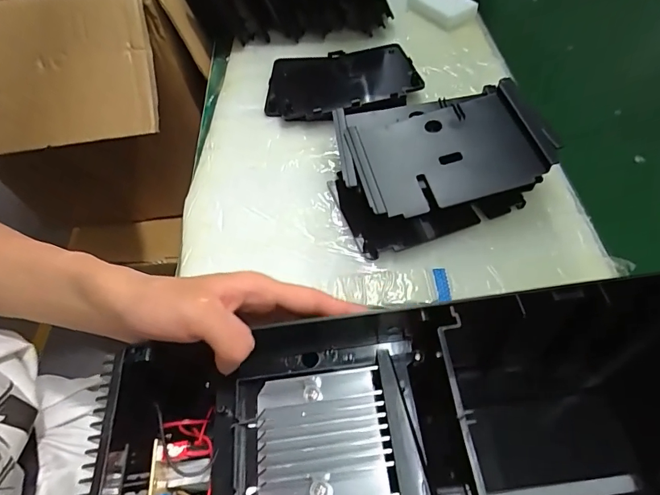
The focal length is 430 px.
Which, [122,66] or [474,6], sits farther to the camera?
[474,6]

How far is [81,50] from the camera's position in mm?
559

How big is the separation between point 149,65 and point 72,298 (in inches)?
15.35

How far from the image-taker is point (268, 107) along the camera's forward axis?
574 mm

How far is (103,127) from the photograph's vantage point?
0.551 m

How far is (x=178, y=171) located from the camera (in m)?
0.814

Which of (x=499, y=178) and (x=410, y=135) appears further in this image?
(x=410, y=135)

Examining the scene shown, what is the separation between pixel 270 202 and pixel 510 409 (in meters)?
0.316

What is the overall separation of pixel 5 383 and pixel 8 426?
0.096 feet

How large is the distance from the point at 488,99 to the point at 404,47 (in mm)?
222

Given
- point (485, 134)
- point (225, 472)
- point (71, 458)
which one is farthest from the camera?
point (485, 134)

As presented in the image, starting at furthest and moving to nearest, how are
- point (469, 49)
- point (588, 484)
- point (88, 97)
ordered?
point (469, 49), point (88, 97), point (588, 484)

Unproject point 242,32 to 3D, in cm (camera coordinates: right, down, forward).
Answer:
(-13.4, -33.0, 65.8)

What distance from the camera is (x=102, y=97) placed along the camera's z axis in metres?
0.552

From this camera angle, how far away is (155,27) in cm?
59.8

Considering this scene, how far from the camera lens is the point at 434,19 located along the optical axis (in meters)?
0.689

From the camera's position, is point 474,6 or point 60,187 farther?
point 60,187

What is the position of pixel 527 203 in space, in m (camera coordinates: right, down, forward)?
(0.210, -0.047, 0.445)

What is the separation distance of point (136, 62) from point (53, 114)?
12.5cm

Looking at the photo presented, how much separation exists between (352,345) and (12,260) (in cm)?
24.6

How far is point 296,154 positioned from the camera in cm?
51.8

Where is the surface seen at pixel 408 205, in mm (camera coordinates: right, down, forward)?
(76, -41, 407)

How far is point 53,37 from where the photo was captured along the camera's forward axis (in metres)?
0.559
